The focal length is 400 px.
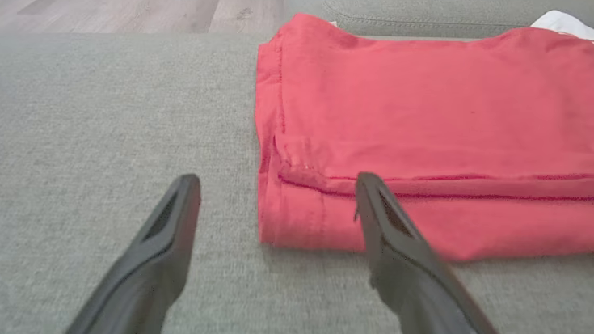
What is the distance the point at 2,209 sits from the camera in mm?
166

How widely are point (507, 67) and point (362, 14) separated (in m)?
0.298

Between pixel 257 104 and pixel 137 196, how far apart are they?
0.087 metres

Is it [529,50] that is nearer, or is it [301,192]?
[301,192]

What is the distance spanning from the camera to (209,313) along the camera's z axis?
137 mm

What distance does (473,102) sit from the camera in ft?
0.819

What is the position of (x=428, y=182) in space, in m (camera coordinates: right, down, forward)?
(0.055, 0.006, 0.169)

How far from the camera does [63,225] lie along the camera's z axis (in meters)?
0.162

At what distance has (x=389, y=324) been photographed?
138 millimetres

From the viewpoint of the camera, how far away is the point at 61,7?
1.425m

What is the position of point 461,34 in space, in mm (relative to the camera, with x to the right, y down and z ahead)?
(226, -182, 548)

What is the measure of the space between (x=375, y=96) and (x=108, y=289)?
0.212m

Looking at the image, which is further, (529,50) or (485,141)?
(529,50)

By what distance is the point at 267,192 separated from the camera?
0.543 feet

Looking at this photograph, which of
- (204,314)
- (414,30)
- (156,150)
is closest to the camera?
(204,314)

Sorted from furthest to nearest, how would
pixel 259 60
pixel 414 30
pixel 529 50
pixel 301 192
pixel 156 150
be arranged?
1. pixel 414 30
2. pixel 529 50
3. pixel 259 60
4. pixel 156 150
5. pixel 301 192

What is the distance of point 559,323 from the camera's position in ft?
0.467

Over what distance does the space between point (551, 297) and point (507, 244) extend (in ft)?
0.078

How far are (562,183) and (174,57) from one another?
0.837 ft

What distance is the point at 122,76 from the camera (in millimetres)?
265

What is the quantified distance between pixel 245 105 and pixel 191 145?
0.162ft

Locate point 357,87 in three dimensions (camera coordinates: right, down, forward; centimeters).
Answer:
(3.9, -5.2, 26.1)

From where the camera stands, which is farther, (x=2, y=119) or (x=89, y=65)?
(x=89, y=65)
